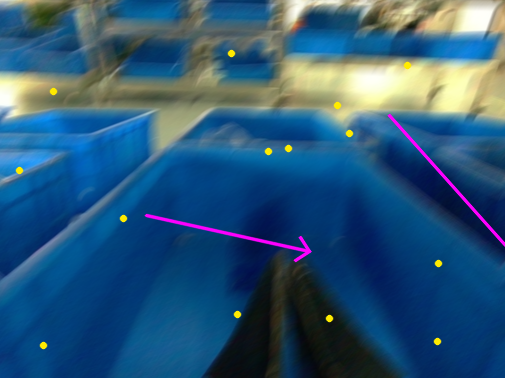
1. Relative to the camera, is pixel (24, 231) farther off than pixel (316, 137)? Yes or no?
no
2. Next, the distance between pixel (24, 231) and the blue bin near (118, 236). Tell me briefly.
About 16.7cm apart.
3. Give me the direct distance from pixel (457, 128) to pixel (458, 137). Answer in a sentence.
It comes to 3.3cm.
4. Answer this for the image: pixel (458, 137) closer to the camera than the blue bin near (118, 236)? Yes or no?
no
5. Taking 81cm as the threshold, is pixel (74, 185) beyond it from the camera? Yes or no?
no
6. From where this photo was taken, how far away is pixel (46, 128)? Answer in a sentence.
I'd estimate 91.0cm.
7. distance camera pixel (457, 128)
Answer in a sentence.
Its depth is about 95.7cm.
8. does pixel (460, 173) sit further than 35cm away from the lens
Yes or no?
yes
